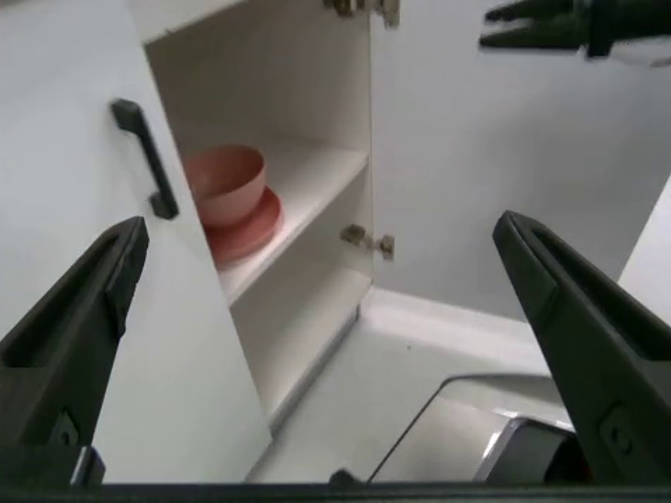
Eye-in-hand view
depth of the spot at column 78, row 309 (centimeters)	8.6
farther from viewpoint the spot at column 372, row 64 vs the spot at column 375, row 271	spot at column 375, row 271
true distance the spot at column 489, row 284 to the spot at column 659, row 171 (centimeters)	30.1
